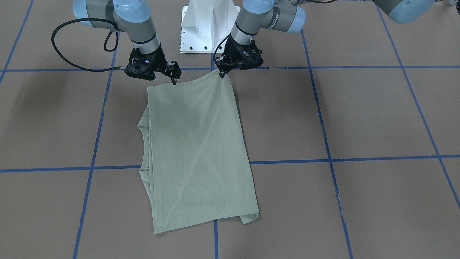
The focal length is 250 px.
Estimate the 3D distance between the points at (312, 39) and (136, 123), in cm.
81.8
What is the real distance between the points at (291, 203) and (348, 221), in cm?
18.4
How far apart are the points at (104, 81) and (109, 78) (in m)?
0.020
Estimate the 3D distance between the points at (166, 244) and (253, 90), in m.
0.611
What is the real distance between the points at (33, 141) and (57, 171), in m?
0.147
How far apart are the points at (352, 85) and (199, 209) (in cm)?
76.4
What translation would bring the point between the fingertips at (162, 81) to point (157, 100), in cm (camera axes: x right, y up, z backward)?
-3.0, -6.2, -4.3
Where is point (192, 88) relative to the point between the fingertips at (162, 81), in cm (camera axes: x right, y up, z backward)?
9.7, -1.6, -6.1
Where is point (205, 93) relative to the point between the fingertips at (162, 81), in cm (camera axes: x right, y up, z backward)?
14.6, -3.7, -5.1
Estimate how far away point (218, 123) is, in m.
0.882
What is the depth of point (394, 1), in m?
0.743
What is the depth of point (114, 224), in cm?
74.5
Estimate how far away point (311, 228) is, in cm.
76.0
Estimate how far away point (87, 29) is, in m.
1.062
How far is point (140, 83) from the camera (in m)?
0.959
